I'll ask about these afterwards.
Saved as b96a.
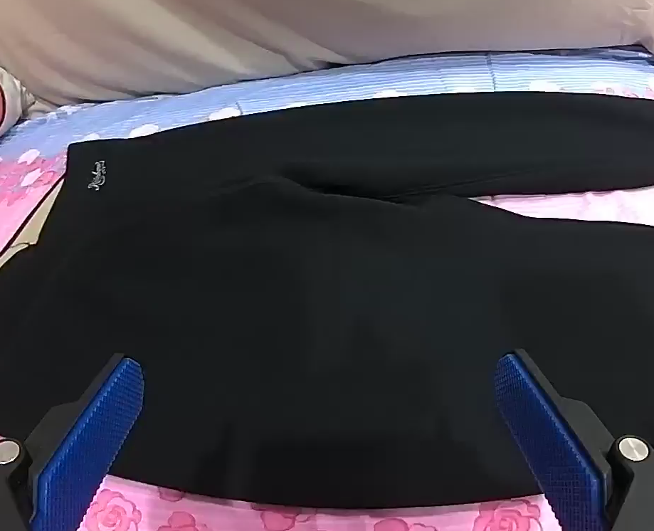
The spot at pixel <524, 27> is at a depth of 43.2 cm.
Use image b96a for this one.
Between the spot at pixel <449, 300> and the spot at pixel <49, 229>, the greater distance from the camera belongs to the spot at pixel <49, 229>.
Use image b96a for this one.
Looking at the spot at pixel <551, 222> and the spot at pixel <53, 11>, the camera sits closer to the spot at pixel <551, 222>.
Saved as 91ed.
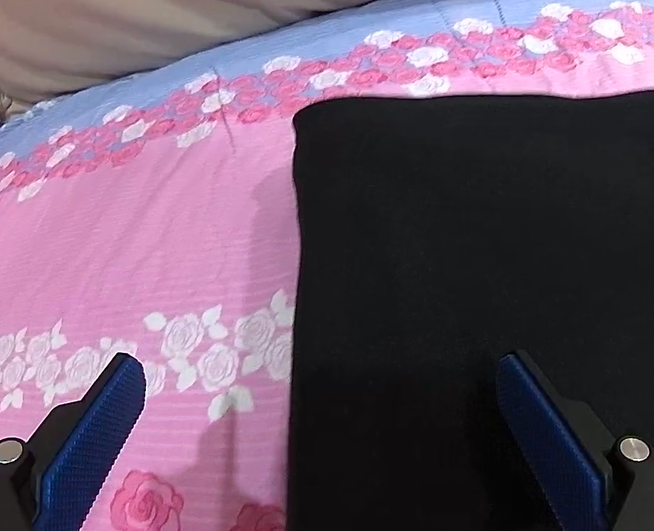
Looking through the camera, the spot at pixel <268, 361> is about 18.8 cm away.
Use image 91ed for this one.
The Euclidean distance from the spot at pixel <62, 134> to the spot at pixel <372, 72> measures 36.5 cm.
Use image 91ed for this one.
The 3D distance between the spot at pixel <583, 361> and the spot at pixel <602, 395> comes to 1.3 cm.
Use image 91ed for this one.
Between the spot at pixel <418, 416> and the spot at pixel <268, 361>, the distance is 8.6 cm.
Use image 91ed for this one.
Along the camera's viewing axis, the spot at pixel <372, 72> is 34.3 cm out.
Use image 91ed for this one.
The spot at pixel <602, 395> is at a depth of 10.9 cm.
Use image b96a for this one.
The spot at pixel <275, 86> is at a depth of 51.7 cm.
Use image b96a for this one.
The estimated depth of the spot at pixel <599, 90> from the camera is 43.0 cm.
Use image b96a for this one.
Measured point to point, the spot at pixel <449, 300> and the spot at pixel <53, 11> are 57.1 cm apart.
